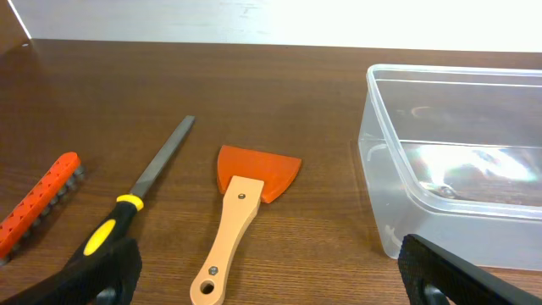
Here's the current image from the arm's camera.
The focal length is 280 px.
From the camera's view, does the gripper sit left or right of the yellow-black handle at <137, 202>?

right

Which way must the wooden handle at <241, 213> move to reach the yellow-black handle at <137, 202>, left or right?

left

